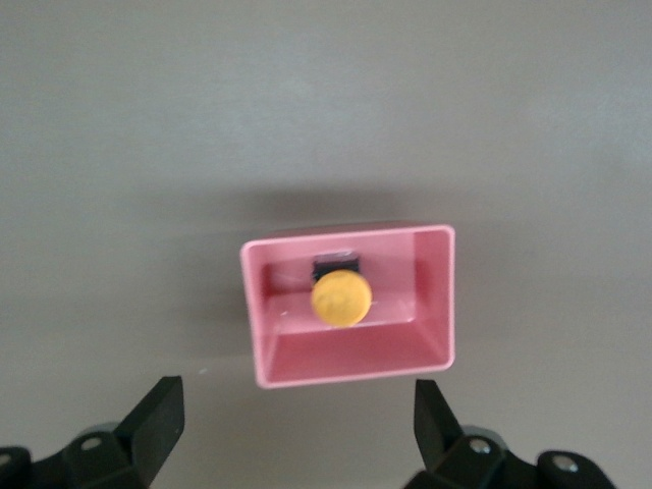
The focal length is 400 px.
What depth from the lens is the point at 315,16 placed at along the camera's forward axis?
0.979 ft

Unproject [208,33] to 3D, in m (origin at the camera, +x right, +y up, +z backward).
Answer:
(-0.091, 0.160, -0.295)

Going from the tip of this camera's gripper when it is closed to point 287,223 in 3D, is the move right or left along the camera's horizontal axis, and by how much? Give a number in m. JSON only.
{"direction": "left", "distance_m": 0.023}

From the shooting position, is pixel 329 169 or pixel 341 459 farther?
pixel 341 459

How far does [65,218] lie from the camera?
0.31 m

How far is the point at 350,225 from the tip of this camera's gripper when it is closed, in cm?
18.4

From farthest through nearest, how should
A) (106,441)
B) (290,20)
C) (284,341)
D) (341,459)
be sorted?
(341,459) → (284,341) → (290,20) → (106,441)

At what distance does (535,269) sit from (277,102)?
26.9 centimetres

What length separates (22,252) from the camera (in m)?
0.32

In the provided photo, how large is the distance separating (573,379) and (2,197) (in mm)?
529

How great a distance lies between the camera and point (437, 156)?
1.077 feet

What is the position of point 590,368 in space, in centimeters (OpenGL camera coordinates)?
(25.6, -12.0, -38.2)

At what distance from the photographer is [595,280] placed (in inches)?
14.31

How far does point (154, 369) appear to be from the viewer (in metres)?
0.34

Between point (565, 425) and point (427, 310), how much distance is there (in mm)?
214

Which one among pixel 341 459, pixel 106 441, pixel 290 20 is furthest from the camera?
pixel 341 459

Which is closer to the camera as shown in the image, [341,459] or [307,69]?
[307,69]

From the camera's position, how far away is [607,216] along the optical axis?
351 millimetres

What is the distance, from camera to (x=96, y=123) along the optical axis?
30.1cm

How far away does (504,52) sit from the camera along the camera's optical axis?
1.034 ft

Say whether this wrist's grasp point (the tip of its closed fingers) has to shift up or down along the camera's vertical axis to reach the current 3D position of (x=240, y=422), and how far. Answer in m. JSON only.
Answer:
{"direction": "down", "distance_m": 0.103}

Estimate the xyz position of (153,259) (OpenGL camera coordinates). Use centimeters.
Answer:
(-14.6, -1.1, -32.6)

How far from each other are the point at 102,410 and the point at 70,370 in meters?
0.04

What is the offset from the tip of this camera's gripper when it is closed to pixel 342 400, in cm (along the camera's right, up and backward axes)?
(2.4, -8.5, -20.4)

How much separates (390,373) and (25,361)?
308 millimetres

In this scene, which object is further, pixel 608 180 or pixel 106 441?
pixel 608 180

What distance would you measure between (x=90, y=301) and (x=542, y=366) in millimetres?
415
